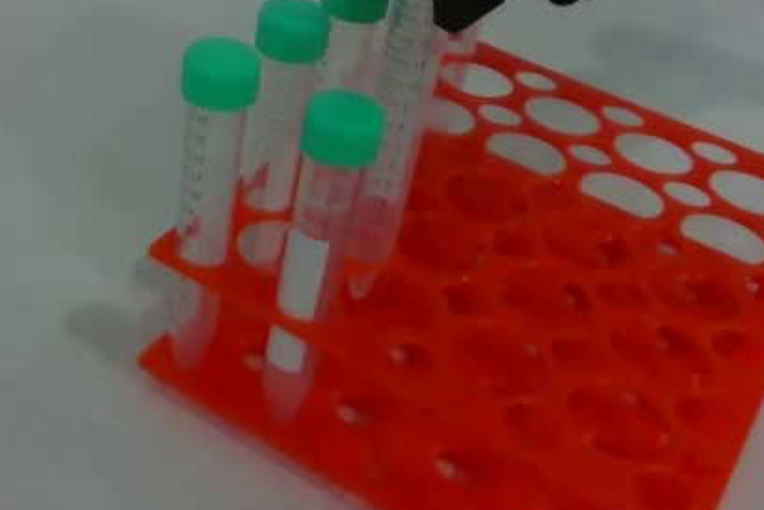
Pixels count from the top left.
In the camera image, the green cap located at (220, 79) is absent from which side of the test tube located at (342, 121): right or left?

right

Dragging the green cap located at (220, 79) to the right in the image: away from the centre or toward the centre?

toward the centre

